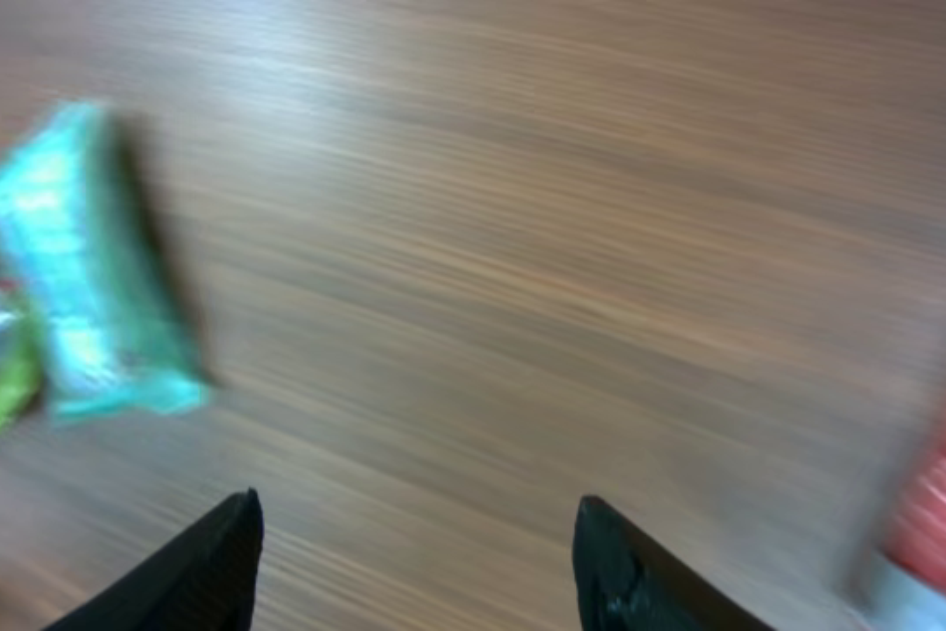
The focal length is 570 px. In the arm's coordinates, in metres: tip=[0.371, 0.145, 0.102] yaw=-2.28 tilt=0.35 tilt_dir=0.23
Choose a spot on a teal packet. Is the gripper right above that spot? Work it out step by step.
Teal packet: at (49, 204)
Going straight down, the gripper lands at: (508, 344)
Error right in the picture ≈ -0.172 m
Error up in the picture ≈ 0.046 m
Picture right, in the arm's axes = (cos(yaw), sin(yaw)) = (cos(-2.28), sin(-2.28)) = (-0.651, -0.759)
Picture up, in the arm's axes = (-sin(yaw), cos(yaw)) = (0.759, -0.651)
Move = error right × picture right + error up × picture up = -0.172 × (-0.651, -0.759) + 0.046 × (0.759, -0.651) = (0.147, 0.101) m
Target = tip + move = (0.371, 0.145) + (0.147, 0.101) = (0.518, 0.246) m
Length of the move = √(0.147² + 0.101²) = 0.178 m
Lined up (within 0.02 m)? 0.178 ≥ 0.02, so no
